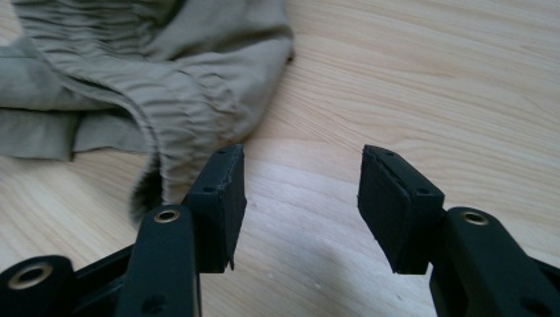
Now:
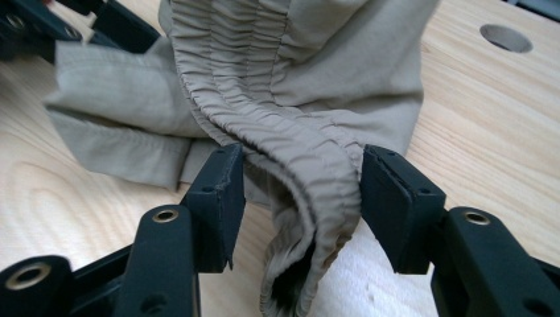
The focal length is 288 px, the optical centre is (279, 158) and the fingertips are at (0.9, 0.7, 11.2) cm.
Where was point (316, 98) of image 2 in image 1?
[182, 47]
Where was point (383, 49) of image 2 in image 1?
out of view
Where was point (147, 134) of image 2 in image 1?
[25, 112]
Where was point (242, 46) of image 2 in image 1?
[94, 9]
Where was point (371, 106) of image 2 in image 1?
[240, 46]
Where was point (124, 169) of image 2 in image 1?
[10, 147]
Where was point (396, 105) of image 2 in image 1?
[264, 42]
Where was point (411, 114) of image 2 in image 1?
[283, 49]
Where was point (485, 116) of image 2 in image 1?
[367, 38]
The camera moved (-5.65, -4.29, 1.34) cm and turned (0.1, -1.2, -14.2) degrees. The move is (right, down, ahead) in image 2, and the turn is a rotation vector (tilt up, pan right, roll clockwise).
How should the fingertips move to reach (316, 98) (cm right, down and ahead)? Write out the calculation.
In image 1: (182, 47)
Lens distortion: small
Without the rotation = (182, 47) rotated by (-0.1, 1.2, 14.2) degrees = (219, 29)
Shift in x = 219 - 316 = -97 px
Pixels from centre = 219 - 279 = -60 px
Depth = (focal length × move right - pixels from centre × move ahead) / shift = (288 × (-5.65) - (-60) × 1.34) / (-97) = (-1627.2 - (-80.4)) / (-97) = -1546.8 / (-97) = 15.9 cm
Right of the camera = (x - centre x) × depth / focal length = (316 - 279) × 15.9 / 288 = 2.0 cm
Down from the camera = (y - centre y) × depth / focal length = (98 - 158) × 15.9 / 288 = -3.3 cm
From the fingertips = (right, down, depth) - fingertips = (2.0, -3.3, 15.9) - (0.9, 0.7, 11.2) = (1.1, -4.0, 4.7) cm
Would closing now pinch that exact spot? no
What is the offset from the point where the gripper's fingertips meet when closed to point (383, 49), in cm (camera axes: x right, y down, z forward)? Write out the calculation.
In image 1: out of view, so can't triangulate
Depth ≈ 15.2 cm
Right of the camera = (x - centre x) × depth / focal length = (383 - 279) × 15.2 / 288 = 5.5 cm
Down from the camera = (y - centre y) × depth / focal length = (49 - 158) × 15.2 / 288 = -5.8 cm
From the fingertips = (right, down, depth) - fingertips = (5.5, -5.8, 15.2) - (0.9, 0.7, 11.2) = (4.6, -6.5, 4.0) cm
Would closing now pinch that exact spot? no
